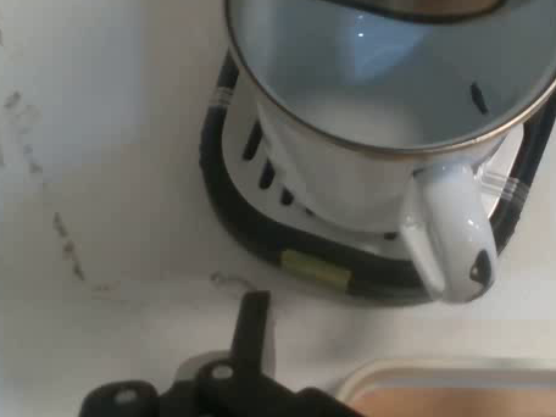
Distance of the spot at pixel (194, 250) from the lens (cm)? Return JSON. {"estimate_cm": 26.3}
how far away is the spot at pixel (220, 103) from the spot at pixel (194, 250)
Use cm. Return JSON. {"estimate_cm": 5.3}
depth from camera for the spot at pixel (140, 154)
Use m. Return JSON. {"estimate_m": 0.276}
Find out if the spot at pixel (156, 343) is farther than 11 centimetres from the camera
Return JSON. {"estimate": true}
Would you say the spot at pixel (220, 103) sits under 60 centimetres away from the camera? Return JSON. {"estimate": true}
